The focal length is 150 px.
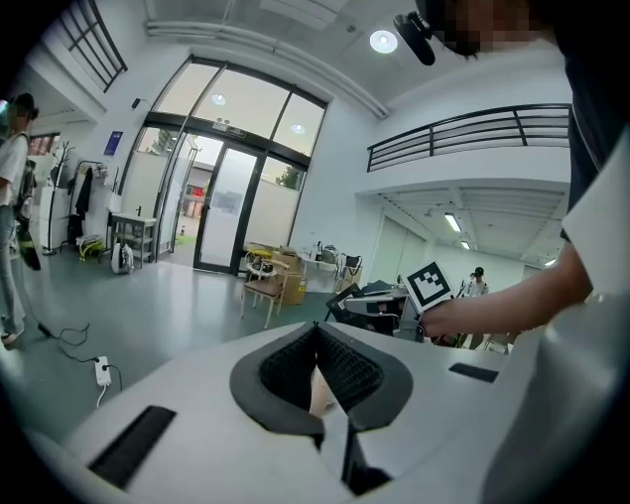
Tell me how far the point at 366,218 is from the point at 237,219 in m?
3.380

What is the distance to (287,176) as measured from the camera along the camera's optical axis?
3219 mm

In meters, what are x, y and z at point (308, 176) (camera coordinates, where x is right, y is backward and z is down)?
(-0.161, -3.224, -1.755)

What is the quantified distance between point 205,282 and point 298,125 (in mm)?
4094

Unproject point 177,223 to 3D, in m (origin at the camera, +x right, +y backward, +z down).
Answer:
(-3.254, -2.766, -0.659)

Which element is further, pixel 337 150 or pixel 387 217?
pixel 387 217

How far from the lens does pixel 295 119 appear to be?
3.001 metres

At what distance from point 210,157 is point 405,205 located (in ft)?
18.010

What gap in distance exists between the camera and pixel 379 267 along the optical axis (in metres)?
4.928

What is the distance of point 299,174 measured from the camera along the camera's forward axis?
131.15 inches

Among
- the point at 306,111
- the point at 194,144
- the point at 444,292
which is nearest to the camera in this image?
the point at 444,292

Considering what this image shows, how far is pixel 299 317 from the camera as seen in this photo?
211.4 cm

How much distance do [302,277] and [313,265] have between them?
842 mm

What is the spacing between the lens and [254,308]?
205.3 centimetres

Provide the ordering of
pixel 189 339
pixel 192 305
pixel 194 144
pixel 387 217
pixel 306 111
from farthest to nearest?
pixel 387 217
pixel 306 111
pixel 194 144
pixel 192 305
pixel 189 339

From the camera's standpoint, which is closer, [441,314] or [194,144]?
[441,314]

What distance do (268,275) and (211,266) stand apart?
162.8 cm

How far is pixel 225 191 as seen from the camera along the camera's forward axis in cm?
266.7

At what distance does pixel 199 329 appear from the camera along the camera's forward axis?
1.241 meters

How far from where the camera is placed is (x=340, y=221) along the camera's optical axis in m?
3.783

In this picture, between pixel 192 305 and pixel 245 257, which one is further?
pixel 245 257

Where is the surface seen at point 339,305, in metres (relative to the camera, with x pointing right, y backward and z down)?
(0.055, -0.321, 0.119)

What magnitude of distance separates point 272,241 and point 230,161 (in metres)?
1.970
